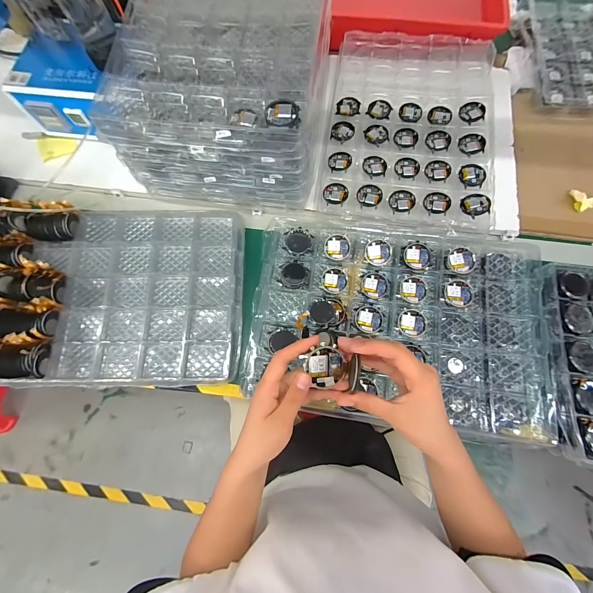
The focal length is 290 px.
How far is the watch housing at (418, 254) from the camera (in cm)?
48.1
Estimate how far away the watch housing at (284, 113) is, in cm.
38.5
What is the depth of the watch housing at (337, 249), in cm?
48.7
